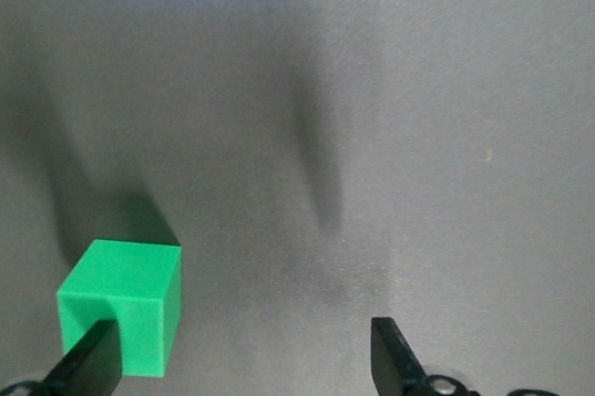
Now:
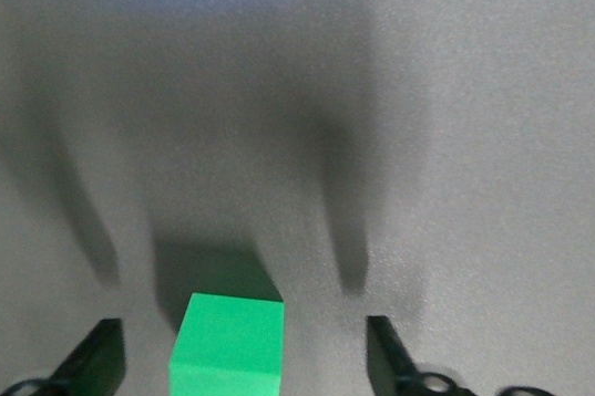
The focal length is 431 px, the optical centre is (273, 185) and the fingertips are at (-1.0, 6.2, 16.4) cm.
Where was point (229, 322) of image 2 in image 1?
[126, 260]
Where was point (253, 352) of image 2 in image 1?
[141, 282]
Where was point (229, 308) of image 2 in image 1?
[128, 250]
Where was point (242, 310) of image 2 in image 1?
[139, 251]
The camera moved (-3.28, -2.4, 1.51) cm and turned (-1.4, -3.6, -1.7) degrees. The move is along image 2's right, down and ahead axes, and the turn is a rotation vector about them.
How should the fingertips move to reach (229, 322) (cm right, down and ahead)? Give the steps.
Match in image 1: (126, 260)
Lens distortion: small
Without the rotation = (126, 260) rotated by (1.4, 3.6, 1.7) degrees = (154, 244)
Disparity in y = 244 - 322 = -78 px
Pixels from centre = 244 - 185 = 59 px
Depth = (focal length * move down - pixels from centre * move ahead) / disparity = (431 * (-2.4) - 59 * 1.51) / (-78) = (-1034.4 - 89.09) / (-78) = -1123.49 / (-78) = 14.4 cm
Right of the camera = (x - centre x) * depth / focal length = (229 - 273) * 14.4 / 431 = -1.5 cm
Down from the camera = (y - centre y) * depth / focal length = (322 - 185) * 14.4 / 431 = 4.6 cm
Offset = (right, down, depth) - fingertips = (-1.5, 4.6, 14.4) - (-1.0, 6.2, 16.4) = (-0.5, -1.6, -2.0) cm
If I closed now, would that point be between the fingertips? maybe
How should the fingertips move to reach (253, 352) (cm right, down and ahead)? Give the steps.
Match in image 1: (141, 282)
Lens distortion: small
Without the rotation = (141, 282) rotated by (1.4, 3.6, 1.7) degrees = (168, 266)
Disparity in y = 266 - 352 = -86 px
Pixels from centre = 266 - 185 = 81 px
Depth = (focal length * move down - pixels from centre * move ahead) / disparity = (431 * (-2.4) - 81 * 1.51) / (-86) = (-1034.4 - 122.31) / (-86) = -1156.71 / (-86) = 13.5 cm
Right of the camera = (x - centre x) * depth / focal length = (253 - 273) * 13.5 / 431 = -0.6 cm
Down from the camera = (y - centre y) * depth / focal length = (352 - 185) * 13.5 / 431 = 5.2 cm
Offset = (right, down, depth) - fingertips = (-0.6, 5.2, 13.5) - (-1.0, 6.2, 16.4) = (0.4, -1.0, -2.9) cm
If I closed now, would that point be between the fingertips? maybe
